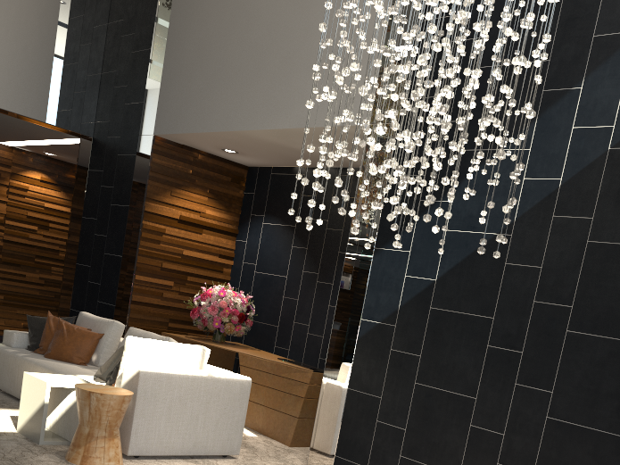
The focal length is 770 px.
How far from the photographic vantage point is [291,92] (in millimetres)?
7244

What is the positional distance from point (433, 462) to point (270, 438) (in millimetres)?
2318

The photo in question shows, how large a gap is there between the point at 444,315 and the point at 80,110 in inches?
232

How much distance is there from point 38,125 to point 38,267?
132 inches

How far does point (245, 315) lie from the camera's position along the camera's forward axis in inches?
332

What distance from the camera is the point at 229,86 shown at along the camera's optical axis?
26.0ft

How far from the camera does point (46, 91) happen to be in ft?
31.0

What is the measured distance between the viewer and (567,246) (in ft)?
16.2

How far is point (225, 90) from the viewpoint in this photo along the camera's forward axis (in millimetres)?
7979

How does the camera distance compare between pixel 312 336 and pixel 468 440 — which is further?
pixel 312 336

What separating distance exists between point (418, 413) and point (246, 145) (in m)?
3.84

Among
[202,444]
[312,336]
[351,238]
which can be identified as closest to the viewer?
[202,444]

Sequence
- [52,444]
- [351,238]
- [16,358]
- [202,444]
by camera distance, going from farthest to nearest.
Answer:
[16,358], [351,238], [202,444], [52,444]

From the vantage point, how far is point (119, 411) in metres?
5.12

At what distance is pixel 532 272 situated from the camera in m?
5.08

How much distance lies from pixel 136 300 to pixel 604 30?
18.1 ft

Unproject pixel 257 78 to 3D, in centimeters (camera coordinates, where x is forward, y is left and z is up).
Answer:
(764, 48, 135)

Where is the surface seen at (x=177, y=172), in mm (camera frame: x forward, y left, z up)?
(9031, 1472, 626)

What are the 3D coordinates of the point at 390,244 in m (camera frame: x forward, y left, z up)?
(6.04, -0.61, -0.09)

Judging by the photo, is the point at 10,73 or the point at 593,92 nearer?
the point at 593,92

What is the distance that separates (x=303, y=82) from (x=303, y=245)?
6.86 feet

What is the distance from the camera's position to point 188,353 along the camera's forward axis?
5946 millimetres

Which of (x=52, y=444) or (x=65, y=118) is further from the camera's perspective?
(x=65, y=118)
